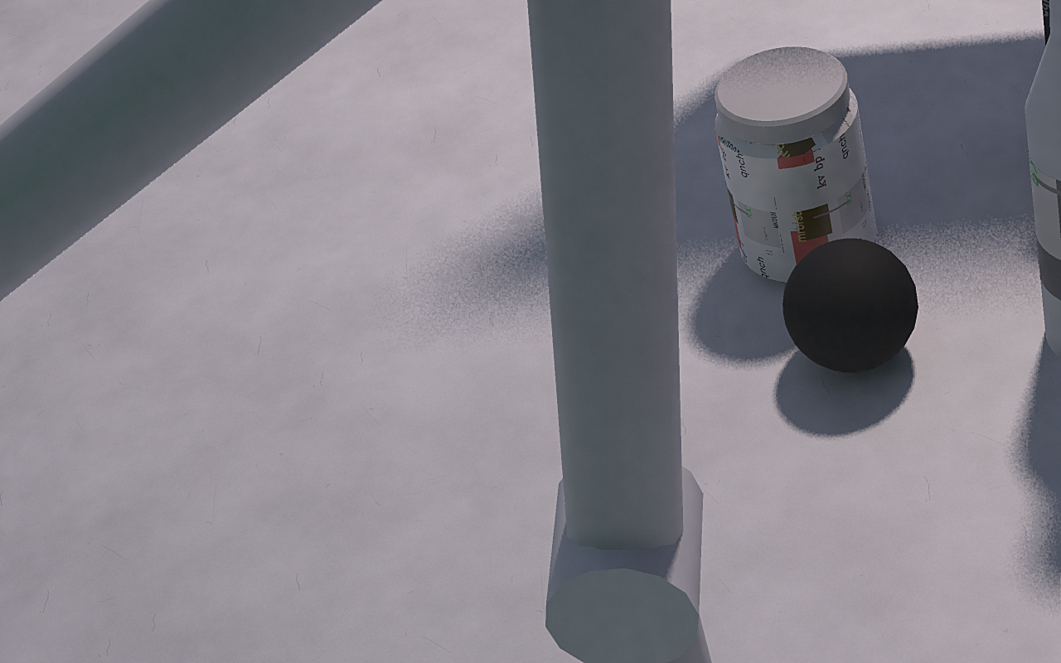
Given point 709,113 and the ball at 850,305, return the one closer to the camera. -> The ball at 850,305.
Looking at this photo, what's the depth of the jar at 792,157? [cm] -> Roughly 110 cm.
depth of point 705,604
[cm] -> Roughly 101 cm.
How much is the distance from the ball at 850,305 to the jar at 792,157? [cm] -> Roughly 9 cm.
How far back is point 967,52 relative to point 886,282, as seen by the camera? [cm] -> Roughly 22 cm.
